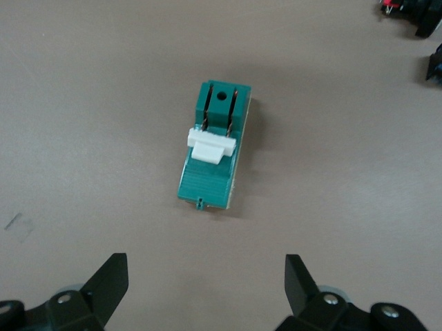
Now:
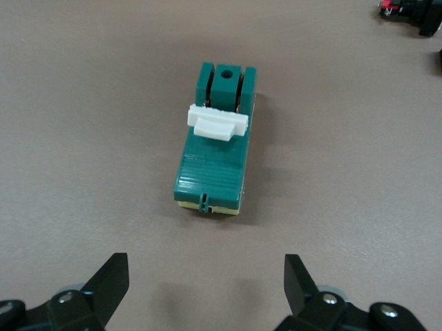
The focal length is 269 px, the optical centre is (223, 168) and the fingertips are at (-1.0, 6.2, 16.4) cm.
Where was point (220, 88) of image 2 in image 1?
[215, 110]
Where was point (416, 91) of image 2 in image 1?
[398, 99]
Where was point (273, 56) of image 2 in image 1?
[269, 57]
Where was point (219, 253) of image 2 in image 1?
[212, 238]
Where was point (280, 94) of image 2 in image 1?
[272, 98]
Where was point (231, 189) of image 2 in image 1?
[221, 195]
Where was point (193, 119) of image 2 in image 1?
[192, 142]
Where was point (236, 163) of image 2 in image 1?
[226, 175]
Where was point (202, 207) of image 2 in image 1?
[198, 206]
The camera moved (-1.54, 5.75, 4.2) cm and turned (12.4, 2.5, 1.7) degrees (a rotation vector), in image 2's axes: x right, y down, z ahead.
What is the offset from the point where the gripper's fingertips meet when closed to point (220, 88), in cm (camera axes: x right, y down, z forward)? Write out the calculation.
Same point in image 1: (215, 110)
Lens distortion: small
Corrected for the turn = (215, 110) rotated by (-12.4, -2.5, -1.7) degrees = (203, 169)
Shift in y = 169 - 88 = 81 px
Pixels from centre = 169 - 168 = 1 px
Depth = (focal length * move down - pixels from centre * move ahead) / shift = (269 * 5.75 - 1 * 4.2) / 81 = (1546.75 - 4.2) / 81 = 1542.55 / 81 = 19.0 cm
Right of the camera = (x - centre x) * depth / focal length = (220 - 223) * 19.0 / 269 = -0.2 cm
Down from the camera = (y - centre y) * depth / focal length = (88 - 168) * 19.0 / 269 = -5.7 cm
Offset = (right, down, depth) - fingertips = (-0.2, -5.7, 19.0) - (-1.0, 6.2, 16.4) = (0.8, -11.9, 2.6) cm
Would closing now pinch that exact spot? no
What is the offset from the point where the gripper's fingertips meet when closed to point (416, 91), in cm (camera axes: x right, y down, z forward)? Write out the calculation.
Same point in image 1: (398, 99)
Lens distortion: small
Corrected for the turn = (398, 99) rotated by (-12.4, -2.5, -1.7) degrees = (375, 155)
Shift in y = 155 - 91 = 64 px
Pixels from centre = 155 - 168 = -13 px
Depth = (focal length * move down - pixels from centre * move ahead) / shift = (269 * 5.75 - (-13) * 4.2) / 64 = (1546.75 - (-54.6)) / 64 = 1601.35 / 64 = 25.0 cm
Right of the camera ~ 18.3 cm
Down from the camera ~ -7.3 cm
Offset = (right, down, depth) - fingertips = (18.3, -7.3, 25.0) - (-1.0, 6.2, 16.4) = (19.3, -13.5, 8.6) cm
Would closing now pinch that exact spot? no
